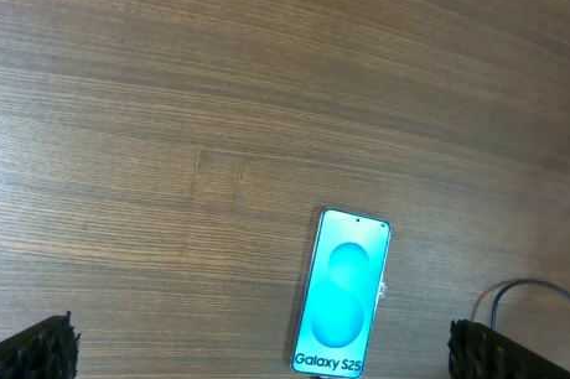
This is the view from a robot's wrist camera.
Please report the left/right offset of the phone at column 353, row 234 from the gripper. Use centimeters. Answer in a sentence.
Laterally, the phone at column 353, row 234 lies away from the gripper tips by 7.4 cm right.
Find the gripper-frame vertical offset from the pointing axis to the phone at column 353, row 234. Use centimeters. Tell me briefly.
It's 11.6 cm down in the gripper's frame.
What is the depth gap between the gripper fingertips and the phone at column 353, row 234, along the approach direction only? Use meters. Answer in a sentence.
Measured along the approach axis, the fingertips are short of the phone at column 353, row 234 by 0.240 m.
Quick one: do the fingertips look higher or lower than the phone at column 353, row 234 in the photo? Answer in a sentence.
The fingertips are lower in the photo.
